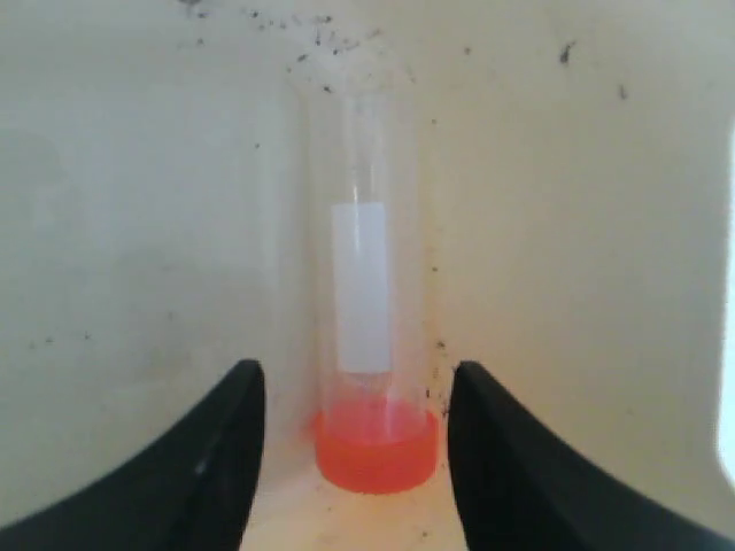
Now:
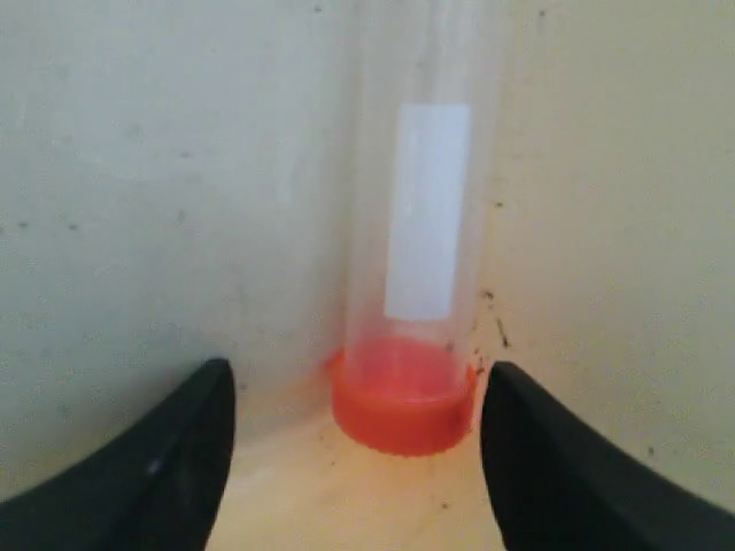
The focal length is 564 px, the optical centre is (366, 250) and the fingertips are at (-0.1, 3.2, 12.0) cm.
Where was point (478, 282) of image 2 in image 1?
[428, 335]
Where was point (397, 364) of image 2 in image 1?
[371, 411]
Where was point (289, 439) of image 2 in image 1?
[288, 487]
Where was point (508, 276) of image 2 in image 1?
[452, 324]
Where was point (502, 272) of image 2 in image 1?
[447, 323]
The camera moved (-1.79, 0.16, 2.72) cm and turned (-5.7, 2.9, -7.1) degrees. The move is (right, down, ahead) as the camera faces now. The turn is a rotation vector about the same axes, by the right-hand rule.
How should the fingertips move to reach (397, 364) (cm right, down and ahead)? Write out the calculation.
In image 1: (371, 411)
Lens distortion: small
Without the rotation = (371, 411) rotated by (5.7, -2.9, 7.1) degrees = (327, 350)
Parallax in x = 327 − 397 = -70 px
Pixels from centre = 327 − 366 = -39 px
Depth = (focal length × move right − pixels from centre × move ahead) ÷ parallax = (564 × (-1.79) − (-39) × 2.72) ÷ (-70) = (-1009.56 − (-106.08)) ÷ (-70) = -903.48 ÷ (-70) = 12.9 cm
Right of the camera = (x − centre x) × depth ÷ focal length = (397 − 366) × 12.9 ÷ 564 = 0.7 cm
Down from the camera = (y − centre y) × depth ÷ focal length = (364 − 250) × 12.9 ÷ 564 = 2.6 cm
Offset = (right, down, depth) − fingertips = (0.7, 2.6, 12.9) − (-0.1, 3.2, 12.0) = (0.8, -0.6, 0.9) cm
Would closing now pinch that exact spot? maybe
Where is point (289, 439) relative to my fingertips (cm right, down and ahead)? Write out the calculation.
In image 1: (288, 487)
Lens distortion: small
Without the rotation = (288, 487) rotated by (5.7, -2.9, 7.1) degrees = (237, 413)
Parallax in x = 237 − 289 = -52 px
Pixels from centre = 237 − 366 = -129 px
Depth = (focal length × move right − pixels from centre × move ahead) ÷ parallax = (564 × (-1.79) − (-129) × 2.72) ÷ (-52) = (-1009.56 − (-350.88)) ÷ (-52) = -658.68 ÷ (-52) = 12.7 cm
Right of the camera = (x − centre x) × depth ÷ focal length = (289 − 366) × 12.7 ÷ 564 = -1.7 cm
Down from the camera = (y − centre y) × depth ÷ focal length = (439 − 250) × 12.7 ÷ 564 = 4.3 cm
Offset = (right, down, depth) − fingertips = (-1.7, 4.3, 12.7) − (-0.1, 3.2, 12.0) = (-1.6, 1.1, 0.7) cm
Would closing now pinch that exact spot? maybe
